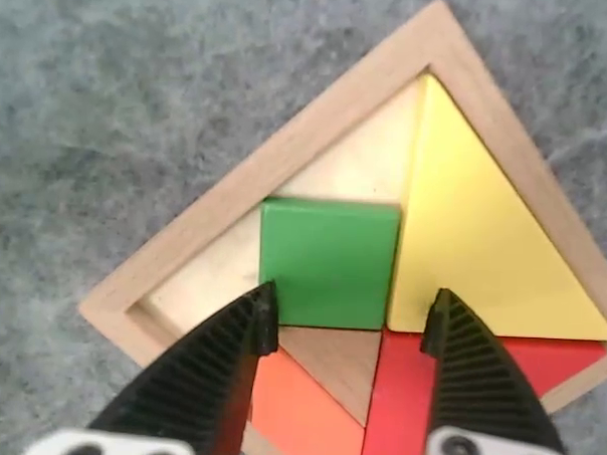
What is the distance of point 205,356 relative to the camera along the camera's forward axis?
97 millimetres

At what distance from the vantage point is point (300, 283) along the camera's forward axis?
130 millimetres

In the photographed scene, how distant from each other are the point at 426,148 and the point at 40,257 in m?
0.117

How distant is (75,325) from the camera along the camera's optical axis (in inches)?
5.64

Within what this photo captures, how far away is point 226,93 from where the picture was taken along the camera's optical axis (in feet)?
0.392

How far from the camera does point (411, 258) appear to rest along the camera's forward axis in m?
0.128

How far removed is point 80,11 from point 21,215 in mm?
61

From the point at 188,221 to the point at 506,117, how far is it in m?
0.087

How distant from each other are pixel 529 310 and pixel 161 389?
0.339 ft

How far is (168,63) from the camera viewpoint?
117 mm

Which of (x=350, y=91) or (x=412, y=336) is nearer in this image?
(x=350, y=91)

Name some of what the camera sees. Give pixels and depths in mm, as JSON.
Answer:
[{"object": "big yellow triangle", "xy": [479, 246], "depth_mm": 127}, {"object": "green square", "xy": [331, 263], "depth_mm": 128}, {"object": "square wooden tray", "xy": [289, 156], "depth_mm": 118}]

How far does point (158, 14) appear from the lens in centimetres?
11.3

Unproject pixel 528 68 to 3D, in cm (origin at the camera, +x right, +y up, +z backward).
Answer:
(6.0, 4.2, -12.1)

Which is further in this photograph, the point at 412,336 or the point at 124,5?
the point at 412,336

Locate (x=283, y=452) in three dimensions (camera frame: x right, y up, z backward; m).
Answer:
(-0.006, -0.073, -0.149)

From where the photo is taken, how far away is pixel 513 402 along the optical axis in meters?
0.084
